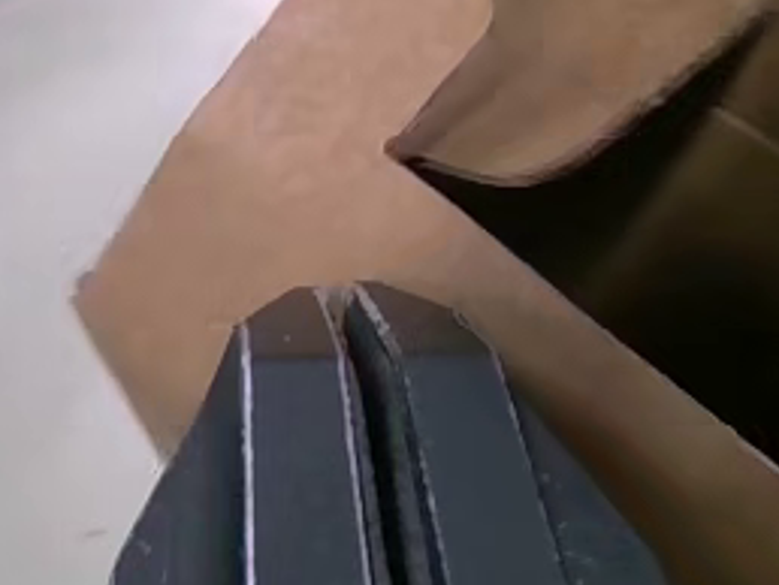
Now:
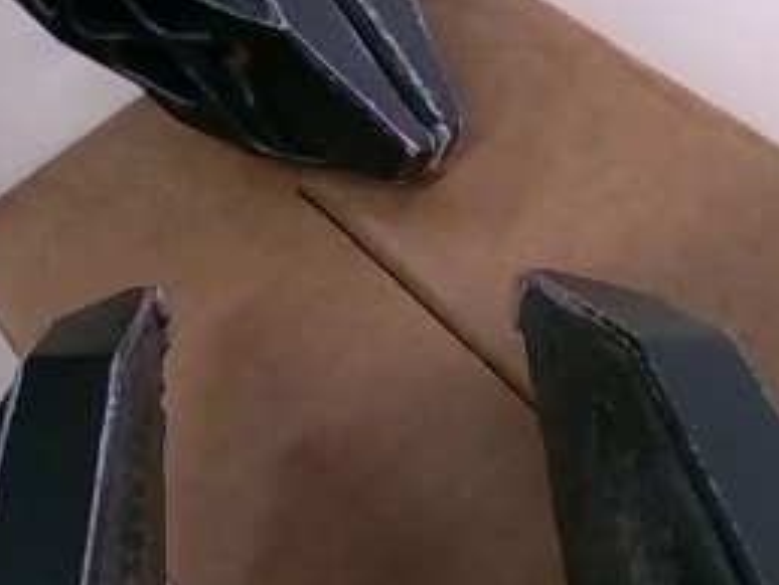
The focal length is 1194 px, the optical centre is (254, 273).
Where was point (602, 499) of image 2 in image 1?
on the gripper
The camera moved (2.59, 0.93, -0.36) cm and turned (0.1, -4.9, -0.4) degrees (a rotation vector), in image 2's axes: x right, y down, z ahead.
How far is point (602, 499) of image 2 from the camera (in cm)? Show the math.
Same point in image 1: it moves with the camera, so can't triangulate
Depth by eye ≈ 8.1 cm
